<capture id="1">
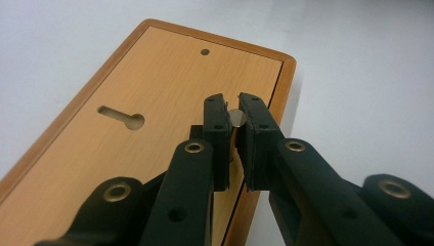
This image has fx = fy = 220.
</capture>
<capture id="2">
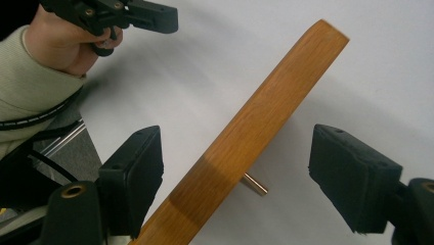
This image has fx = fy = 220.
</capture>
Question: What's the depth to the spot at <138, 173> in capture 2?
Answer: 7.2cm

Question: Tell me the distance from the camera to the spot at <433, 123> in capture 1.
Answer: 15.2cm

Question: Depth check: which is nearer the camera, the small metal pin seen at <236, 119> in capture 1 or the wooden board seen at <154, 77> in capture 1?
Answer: the small metal pin

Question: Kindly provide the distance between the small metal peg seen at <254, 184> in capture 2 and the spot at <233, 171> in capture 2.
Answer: 10.6cm

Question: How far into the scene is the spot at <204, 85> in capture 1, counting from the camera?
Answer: 14.3cm

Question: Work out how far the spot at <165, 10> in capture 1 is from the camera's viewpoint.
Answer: 21.8cm

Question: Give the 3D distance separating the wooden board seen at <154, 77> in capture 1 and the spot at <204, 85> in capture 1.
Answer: 3.4cm

